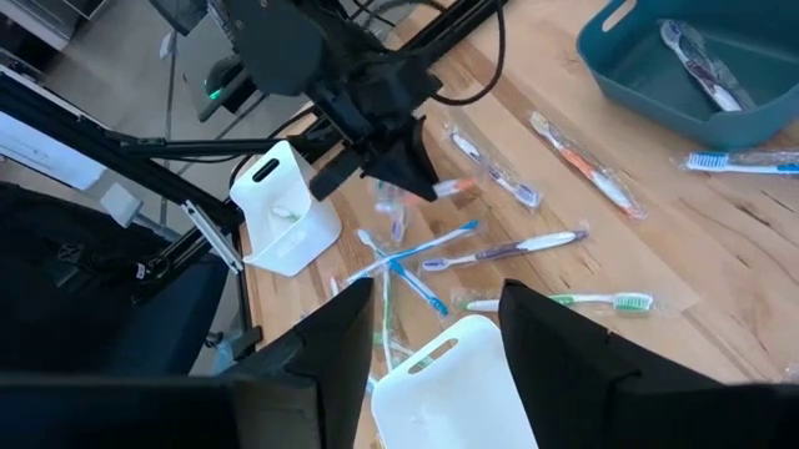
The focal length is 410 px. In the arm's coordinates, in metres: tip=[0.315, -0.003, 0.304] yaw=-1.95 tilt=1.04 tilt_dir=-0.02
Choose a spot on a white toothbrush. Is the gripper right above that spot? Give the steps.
White toothbrush: pixel (722, 97)
Where the gripper would land: (607, 426)
Gap right in the picture ≈ 0.180 m
Gap up in the picture ≈ 0.276 m
Picture right, in the arm's axes = (cos(yaw), sin(yaw)) = (cos(-1.95), sin(-1.95)) = (-0.370, -0.929)
Picture up, in the arm's axes = (-sin(yaw), cos(yaw)) = (0.929, -0.370)
Move = gap right · picture right + gap up · picture up = 0.180 · (-0.370, -0.929) + 0.276 · (0.929, -0.370) = (0.190, -0.269) m
Goal = tip + move = (0.315, -0.003) + (0.190, -0.269) = (0.505, -0.272) m
Length of the move = √(0.190² + (-0.269)²) = 0.329 m
Lined up (within 0.02 m)? 0.329 ≥ 0.02, so no
